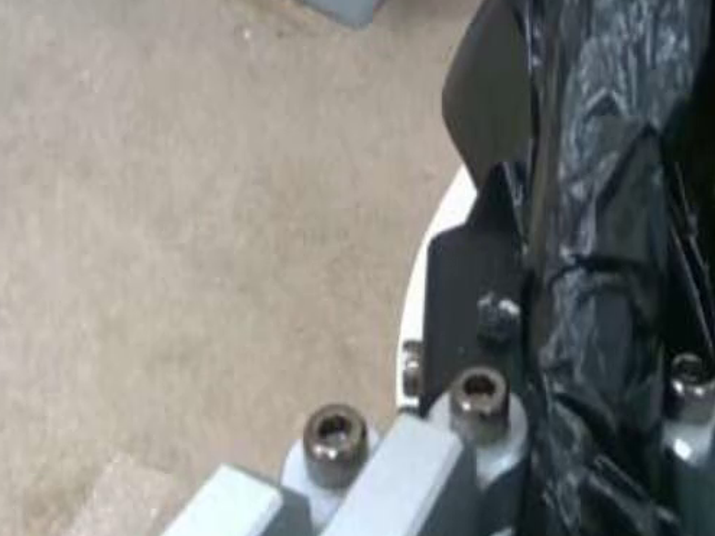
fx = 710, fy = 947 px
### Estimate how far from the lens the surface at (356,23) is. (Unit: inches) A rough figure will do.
It's roughly 27 inches from the lens.

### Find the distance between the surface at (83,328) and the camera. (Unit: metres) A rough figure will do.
About 0.54 metres.

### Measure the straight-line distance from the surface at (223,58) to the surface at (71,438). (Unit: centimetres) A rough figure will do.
Approximately 29 centimetres.

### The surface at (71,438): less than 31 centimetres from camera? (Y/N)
N

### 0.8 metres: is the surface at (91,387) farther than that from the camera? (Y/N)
N

